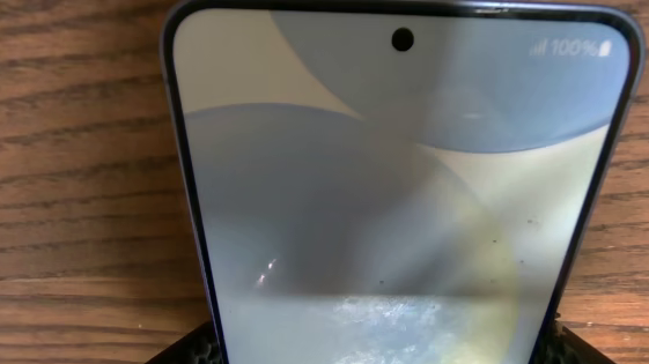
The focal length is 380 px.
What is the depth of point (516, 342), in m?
0.086
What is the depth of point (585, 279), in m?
0.089
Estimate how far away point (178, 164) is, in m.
0.076
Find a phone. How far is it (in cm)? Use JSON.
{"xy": [398, 126], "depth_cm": 6.5}
